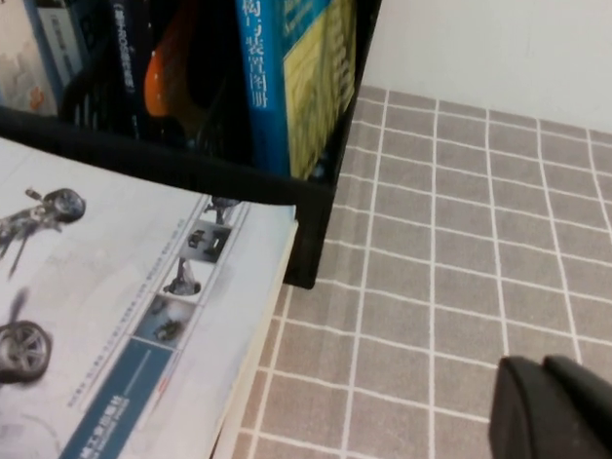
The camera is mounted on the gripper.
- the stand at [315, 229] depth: 36.1 cm.
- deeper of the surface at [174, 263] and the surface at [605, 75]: The surface at [605, 75].
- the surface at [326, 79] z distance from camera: 47.3 cm.
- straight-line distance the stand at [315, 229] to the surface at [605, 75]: 35.8 cm.
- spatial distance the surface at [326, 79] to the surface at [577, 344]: 26.8 cm.
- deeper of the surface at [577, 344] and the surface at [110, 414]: The surface at [577, 344].
